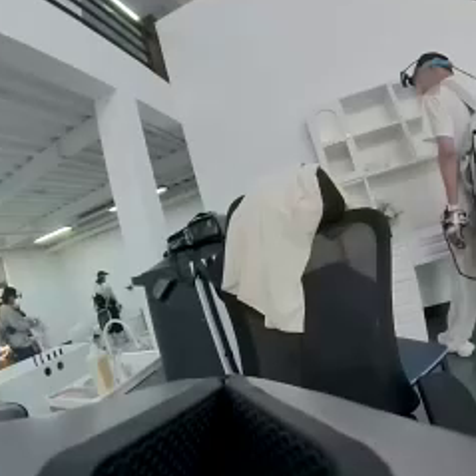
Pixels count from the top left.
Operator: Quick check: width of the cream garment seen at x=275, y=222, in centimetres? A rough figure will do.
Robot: Around 24 centimetres across.
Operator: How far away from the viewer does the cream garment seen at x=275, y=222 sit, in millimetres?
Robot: I'd estimate 807 millimetres.
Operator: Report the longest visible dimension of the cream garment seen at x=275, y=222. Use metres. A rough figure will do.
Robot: I'd put the cream garment seen at x=275, y=222 at 0.40 metres.
